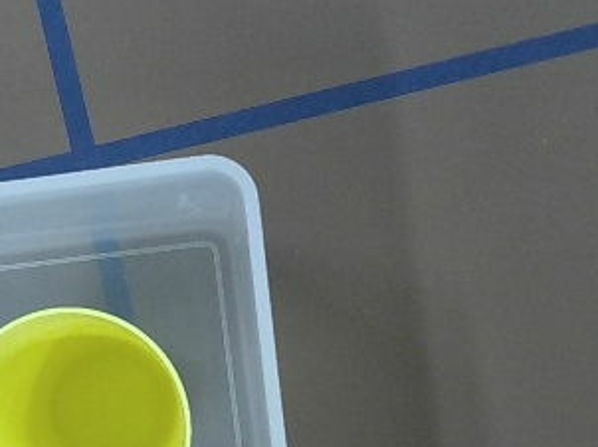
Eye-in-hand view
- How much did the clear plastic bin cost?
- I can't tell its price from the photo.
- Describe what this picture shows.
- A round yellow container sits inside a translucent plastic bin on a grey-brown surface marked with blue lines.
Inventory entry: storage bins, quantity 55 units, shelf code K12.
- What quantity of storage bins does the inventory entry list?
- 55 units
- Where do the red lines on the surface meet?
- The lines are blue, not red; they meet near the upper left.
- depth from camera for the surface at (525, 113)
- 383 mm.
